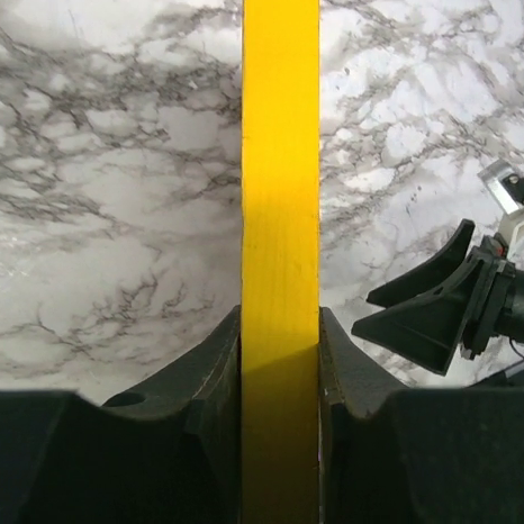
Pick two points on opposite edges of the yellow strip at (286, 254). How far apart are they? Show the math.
Real size: about 1.9 cm
Edge pixels: (243, 254), (317, 254)
Size in the image = 317 - 243 = 74 px
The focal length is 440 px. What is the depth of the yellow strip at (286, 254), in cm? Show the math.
Distance = focal length * real size / size in the image = 440 * 1.9 / 74 = 11.3 cm
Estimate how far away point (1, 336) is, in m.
0.333
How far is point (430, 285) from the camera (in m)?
0.415
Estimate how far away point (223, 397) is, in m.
0.092
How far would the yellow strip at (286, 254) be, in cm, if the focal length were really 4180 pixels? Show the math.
Distance = focal length * real size / size in the image = 4180 * 1.9 / 74 = 107.3 cm
